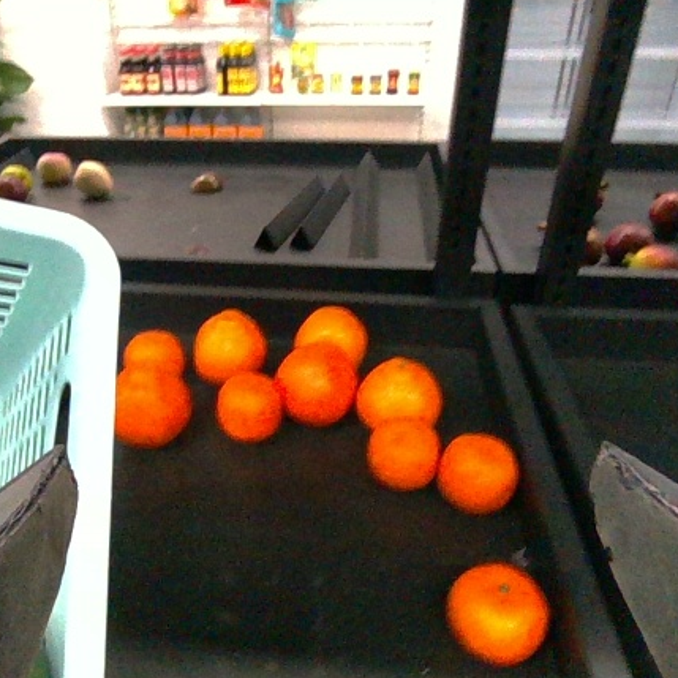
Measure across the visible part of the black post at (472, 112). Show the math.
True size ≈ 4.7 cm
Edge pixels: (454, 110), (493, 116)
Apparent size = √((493 - 454)² + (116 - 110)²) = 39 px
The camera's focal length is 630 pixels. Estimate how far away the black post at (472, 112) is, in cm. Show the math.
Distance = focal length · true size / apparent size = 630 · 4.7 / 39 = 75.9 cm
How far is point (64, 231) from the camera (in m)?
0.324
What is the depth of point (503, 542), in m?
0.611
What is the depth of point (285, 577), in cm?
59.1
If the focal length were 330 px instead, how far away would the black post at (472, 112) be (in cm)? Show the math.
Distance = focal length · true size / apparent size = 330 · 4.7 / 39 = 39.8 cm
